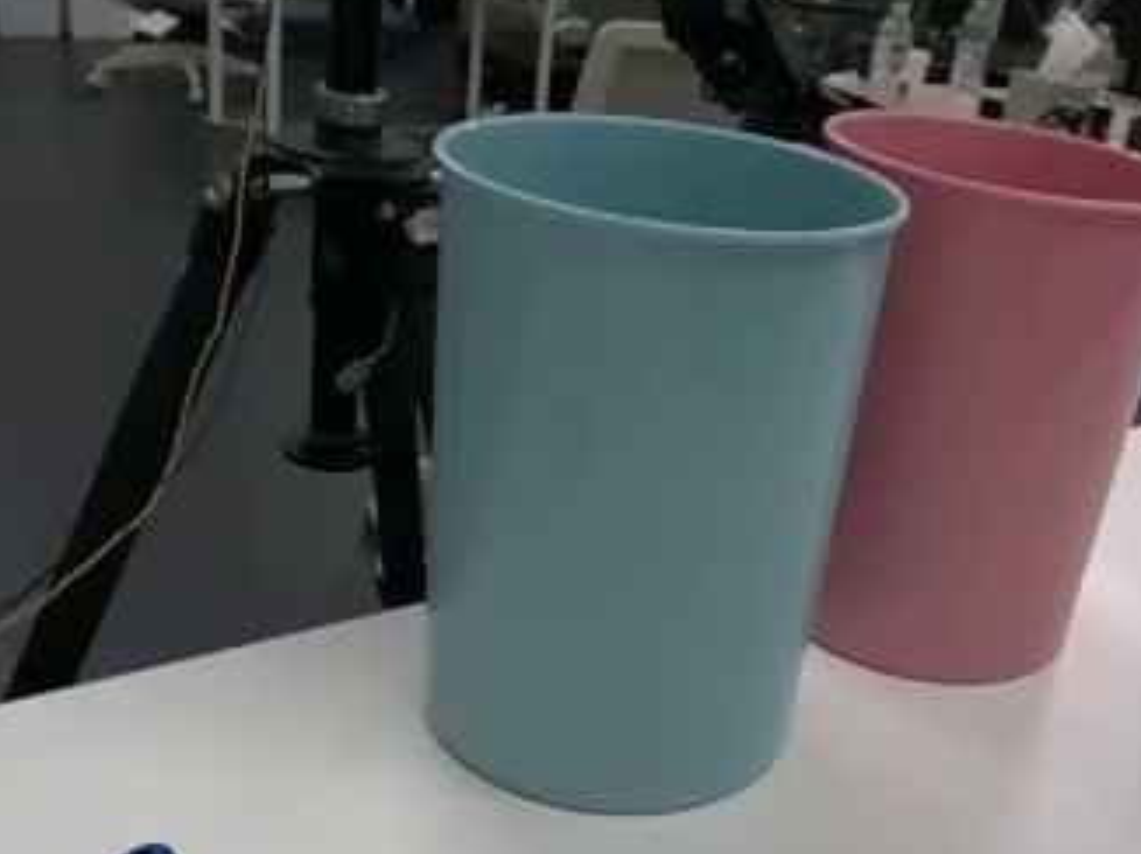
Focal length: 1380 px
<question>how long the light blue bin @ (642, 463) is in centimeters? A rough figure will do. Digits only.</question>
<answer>27</answer>
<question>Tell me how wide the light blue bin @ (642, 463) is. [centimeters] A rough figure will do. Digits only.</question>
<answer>14</answer>
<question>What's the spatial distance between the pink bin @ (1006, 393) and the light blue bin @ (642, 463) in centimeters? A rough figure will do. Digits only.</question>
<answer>18</answer>
